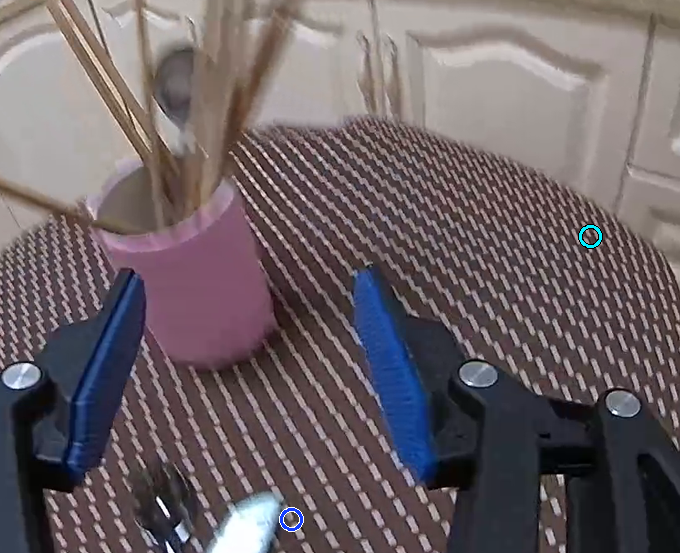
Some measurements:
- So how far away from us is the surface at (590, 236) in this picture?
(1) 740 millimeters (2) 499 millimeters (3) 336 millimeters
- (3) 336 millimeters
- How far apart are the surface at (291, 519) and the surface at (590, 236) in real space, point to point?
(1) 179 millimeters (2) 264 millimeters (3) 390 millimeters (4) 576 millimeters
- (2) 264 millimeters
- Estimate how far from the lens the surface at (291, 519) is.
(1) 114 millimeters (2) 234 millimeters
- (2) 234 millimeters
